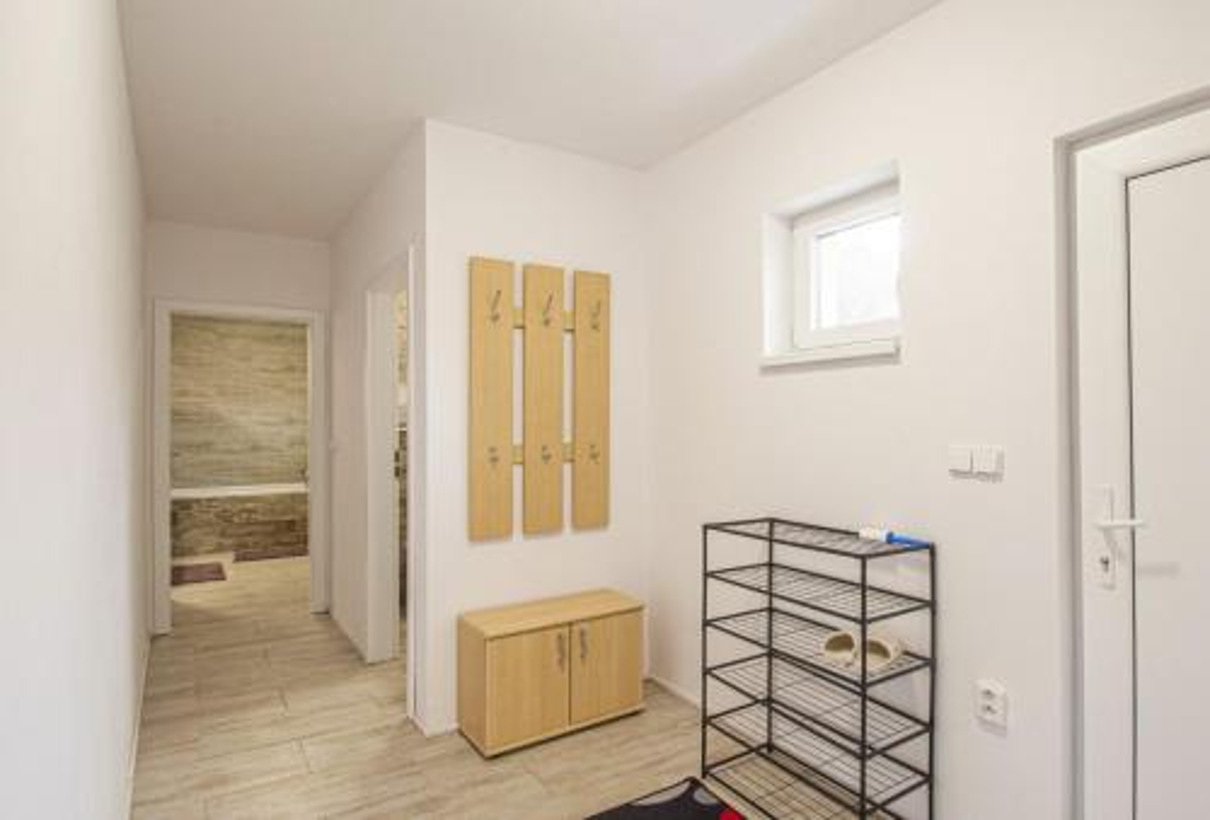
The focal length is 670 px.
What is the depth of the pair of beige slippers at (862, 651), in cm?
216.5
